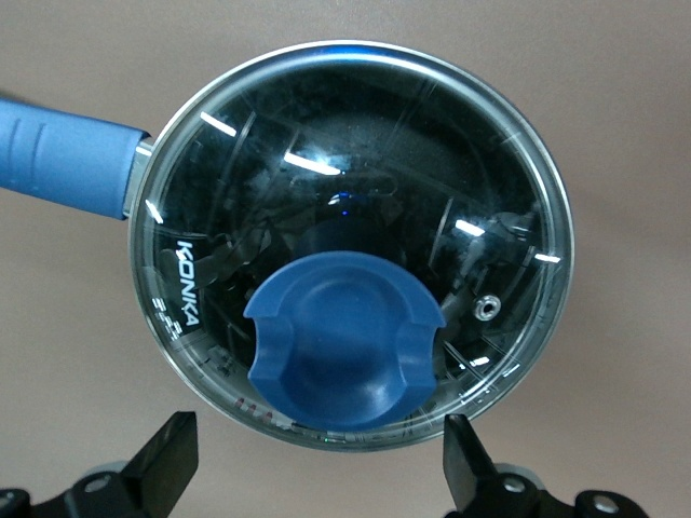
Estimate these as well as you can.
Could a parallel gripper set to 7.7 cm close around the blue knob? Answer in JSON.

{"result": true}

